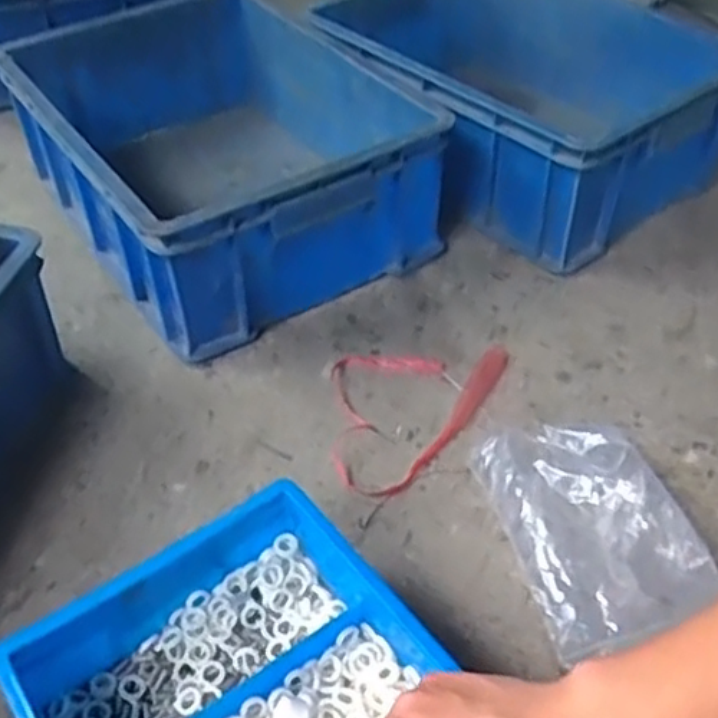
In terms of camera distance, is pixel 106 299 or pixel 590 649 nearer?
pixel 590 649

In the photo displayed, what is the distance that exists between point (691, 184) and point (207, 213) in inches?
22.29

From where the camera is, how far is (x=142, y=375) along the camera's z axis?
2.488ft

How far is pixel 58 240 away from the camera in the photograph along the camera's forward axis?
3.011ft

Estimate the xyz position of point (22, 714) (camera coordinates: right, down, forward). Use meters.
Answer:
(-0.177, 0.187, 0.459)

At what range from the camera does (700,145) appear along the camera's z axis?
3.086 feet

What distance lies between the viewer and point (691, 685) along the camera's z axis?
13.71 inches

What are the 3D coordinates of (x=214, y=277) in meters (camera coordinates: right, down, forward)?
(-0.119, -0.067, 0.721)

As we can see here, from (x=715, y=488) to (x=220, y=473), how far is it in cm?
37.8

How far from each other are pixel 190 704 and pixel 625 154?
1.956ft

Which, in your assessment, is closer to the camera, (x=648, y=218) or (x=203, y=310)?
(x=203, y=310)

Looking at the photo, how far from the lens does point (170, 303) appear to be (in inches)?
28.94

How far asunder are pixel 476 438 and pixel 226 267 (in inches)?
9.72

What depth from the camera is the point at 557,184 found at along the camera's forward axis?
794 mm

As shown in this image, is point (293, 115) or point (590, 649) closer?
point (590, 649)

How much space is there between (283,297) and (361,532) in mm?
247

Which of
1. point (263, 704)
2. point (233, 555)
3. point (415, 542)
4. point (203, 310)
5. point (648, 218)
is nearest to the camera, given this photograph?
point (263, 704)

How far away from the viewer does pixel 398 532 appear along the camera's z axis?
0.63m

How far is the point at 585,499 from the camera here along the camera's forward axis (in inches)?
23.96

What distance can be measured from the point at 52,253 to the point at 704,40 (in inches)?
28.56

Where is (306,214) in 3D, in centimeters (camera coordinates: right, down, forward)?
(-4.4, -12.0, 72.5)

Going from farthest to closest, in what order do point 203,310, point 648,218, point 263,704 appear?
point 648,218
point 203,310
point 263,704

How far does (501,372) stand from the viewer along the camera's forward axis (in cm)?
74.9
